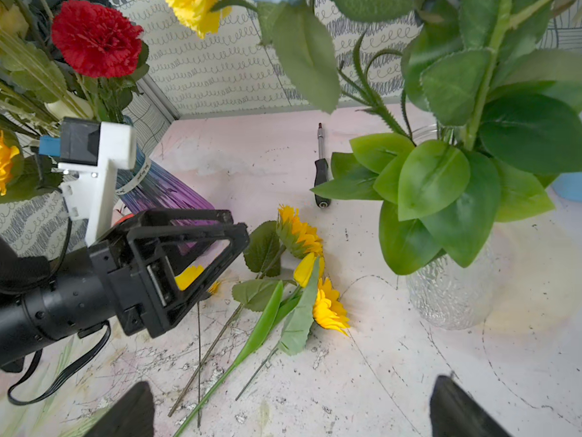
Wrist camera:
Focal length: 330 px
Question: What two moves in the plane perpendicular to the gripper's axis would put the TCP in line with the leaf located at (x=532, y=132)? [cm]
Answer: 12.5 cm right; 4.7 cm up

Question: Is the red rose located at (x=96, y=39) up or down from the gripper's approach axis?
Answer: up

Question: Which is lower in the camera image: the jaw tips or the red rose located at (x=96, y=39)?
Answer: the jaw tips

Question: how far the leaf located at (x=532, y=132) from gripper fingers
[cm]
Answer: 17.0 cm

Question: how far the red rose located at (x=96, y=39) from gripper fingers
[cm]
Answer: 31.3 cm

